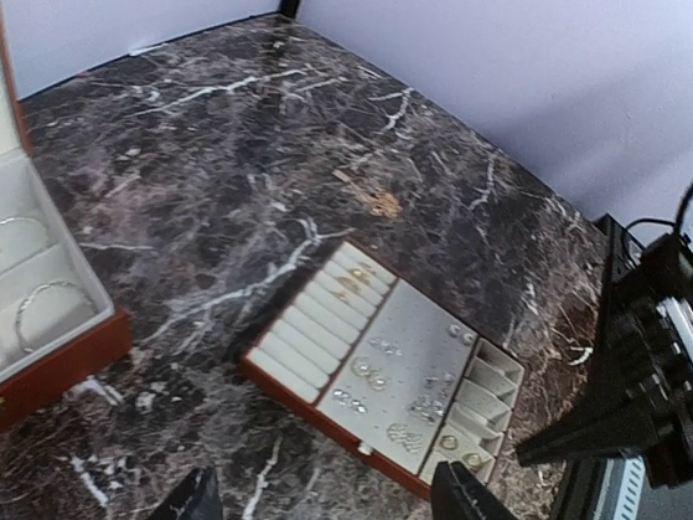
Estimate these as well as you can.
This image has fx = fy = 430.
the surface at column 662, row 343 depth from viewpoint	11.9 centimetres
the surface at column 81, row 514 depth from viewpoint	19.9 centimetres
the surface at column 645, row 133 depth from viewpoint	55.7 centimetres
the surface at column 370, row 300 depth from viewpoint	35.3 centimetres
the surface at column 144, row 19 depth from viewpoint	49.4 centimetres
